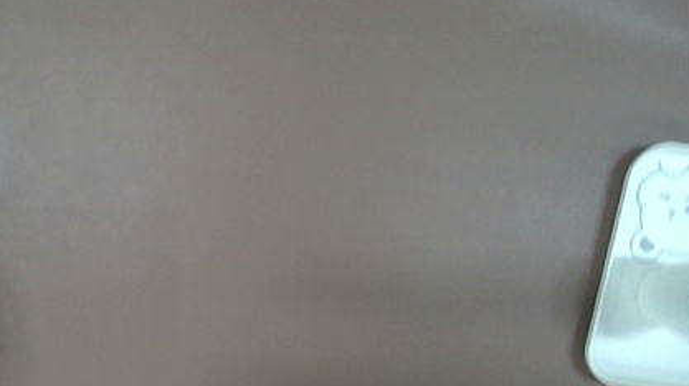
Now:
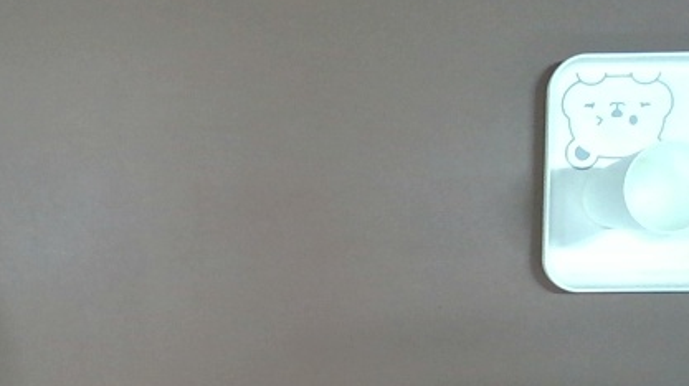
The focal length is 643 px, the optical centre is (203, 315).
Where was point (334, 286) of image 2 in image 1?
[371, 340]
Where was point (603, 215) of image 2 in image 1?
[657, 312]
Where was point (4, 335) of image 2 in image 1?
[20, 339]
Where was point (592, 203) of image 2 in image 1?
[649, 300]
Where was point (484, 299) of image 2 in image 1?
[520, 376]
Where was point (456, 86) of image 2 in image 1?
[534, 154]
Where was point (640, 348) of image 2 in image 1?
out of view
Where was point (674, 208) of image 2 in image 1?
out of view
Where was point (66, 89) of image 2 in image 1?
[124, 89]
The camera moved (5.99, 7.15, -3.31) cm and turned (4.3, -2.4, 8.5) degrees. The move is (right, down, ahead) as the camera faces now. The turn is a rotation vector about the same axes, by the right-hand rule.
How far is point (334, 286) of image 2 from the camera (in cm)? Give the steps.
In image 1: (371, 340)
Lens distortion: small
Without the rotation = (371, 340) rotated by (-4.3, 2.4, -8.5) degrees = (406, 361)
Shift in y = 361 − 286 = 75 px
Pixels from centre = 361 − 315 = 46 px
Depth = (focal length × move down − pixels from centre × move ahead) ÷ shift = (643 × 7.15 − 46 × (-3.31)) ÷ 75 = (4597.45 − (-152.26)) ÷ 75 = 4749.71 ÷ 75 = 63.3 cm
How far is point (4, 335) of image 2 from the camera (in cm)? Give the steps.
In image 1: (20, 339)
Lens distortion: small
Without the rotation = (20, 339) rotated by (-4.3, 2.4, -8.5) degrees = (57, 412)
Shift in y = 412 − 335 = 77 px
Pixels from centre = 412 − 315 = 97 px
Depth = (focal length × move down − pixels from centre × move ahead) ÷ shift = (643 × 7.15 − 97 × (-3.31)) ÷ 77 = (4597.45 − (-321.07)) ÷ 77 = 4918.52 ÷ 77 = 63.9 cm
